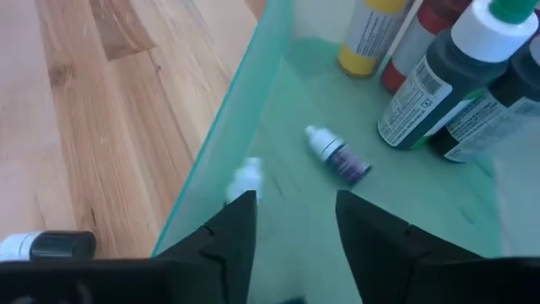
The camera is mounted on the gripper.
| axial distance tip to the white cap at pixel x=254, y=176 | 2.2in. |
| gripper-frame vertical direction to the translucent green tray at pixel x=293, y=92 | Up. |
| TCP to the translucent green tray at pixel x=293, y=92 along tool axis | 4.7in. |
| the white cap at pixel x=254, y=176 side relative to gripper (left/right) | Left. |
